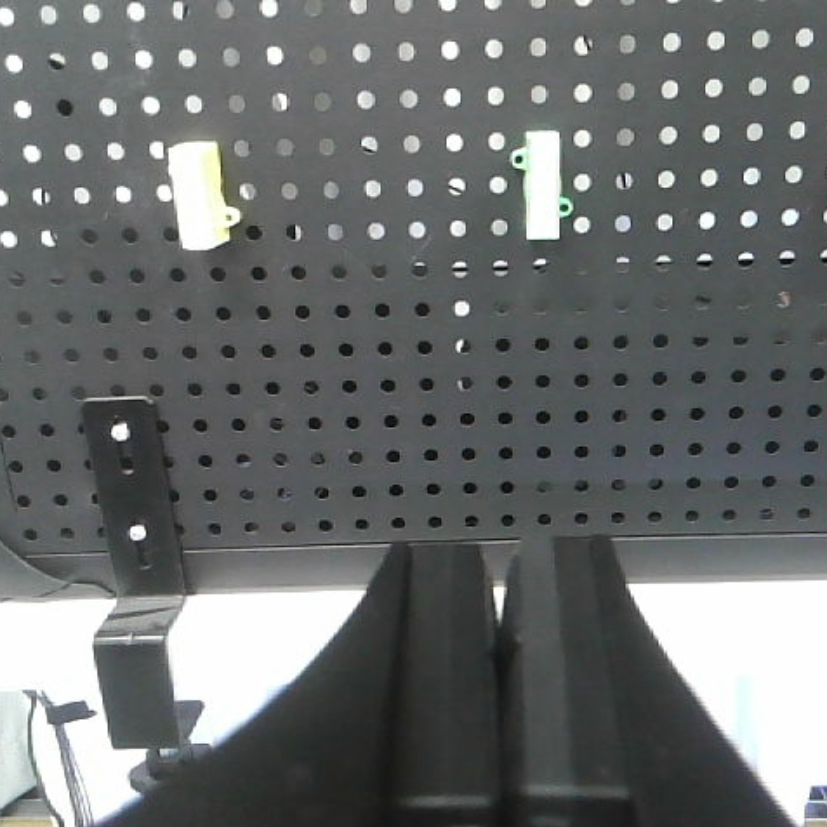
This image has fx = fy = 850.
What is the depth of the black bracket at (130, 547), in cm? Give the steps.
Actual size ≈ 15.7 cm
Endpoints: (112, 401), (157, 756)
Size in the image = √((157 - 112)² + (756 - 401)²) = 358 px
Depth = focal length · actual size / size in the image = 850 · 15.7 / 358 = 37.3 cm
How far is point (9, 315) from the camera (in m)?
0.34
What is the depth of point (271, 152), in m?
0.32
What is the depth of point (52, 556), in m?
0.38
